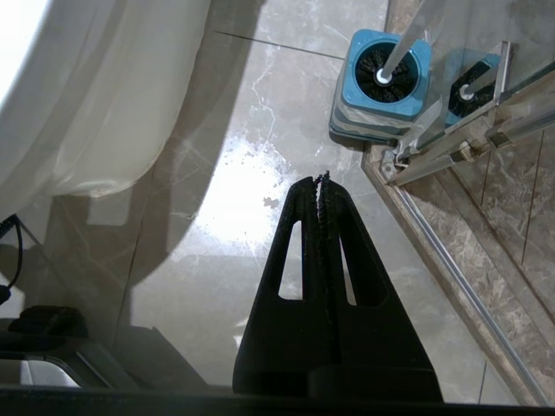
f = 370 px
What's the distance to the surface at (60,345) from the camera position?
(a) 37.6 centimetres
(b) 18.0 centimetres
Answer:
a
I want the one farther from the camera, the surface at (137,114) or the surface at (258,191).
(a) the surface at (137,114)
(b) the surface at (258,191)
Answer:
b
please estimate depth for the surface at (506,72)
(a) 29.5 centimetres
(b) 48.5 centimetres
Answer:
a
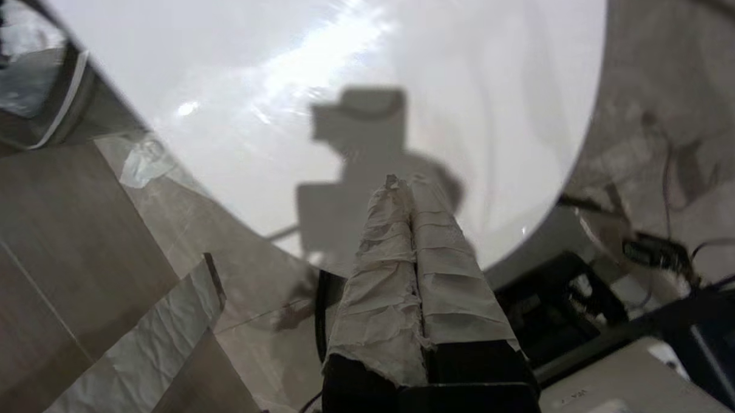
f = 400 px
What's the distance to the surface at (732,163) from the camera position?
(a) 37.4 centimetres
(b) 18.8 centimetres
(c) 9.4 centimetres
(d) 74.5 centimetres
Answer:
d
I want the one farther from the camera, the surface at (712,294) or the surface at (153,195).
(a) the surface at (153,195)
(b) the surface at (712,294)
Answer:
a
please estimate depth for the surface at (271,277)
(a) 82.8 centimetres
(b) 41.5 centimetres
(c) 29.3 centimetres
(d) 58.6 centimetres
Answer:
a
